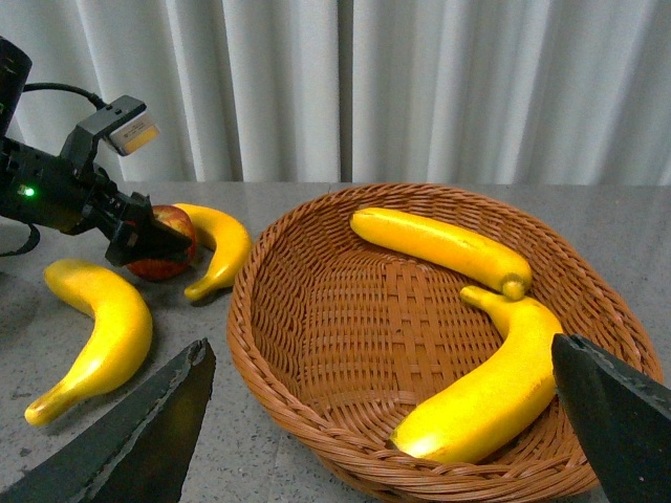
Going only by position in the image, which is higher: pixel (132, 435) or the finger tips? the finger tips
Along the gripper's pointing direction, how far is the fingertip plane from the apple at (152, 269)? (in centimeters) roughly 25.1 centimetres
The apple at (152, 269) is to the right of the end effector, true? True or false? false
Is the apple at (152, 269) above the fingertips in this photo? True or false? true
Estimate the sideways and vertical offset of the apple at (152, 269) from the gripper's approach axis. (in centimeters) 17.9 centimetres to the left; 13.4 centimetres down
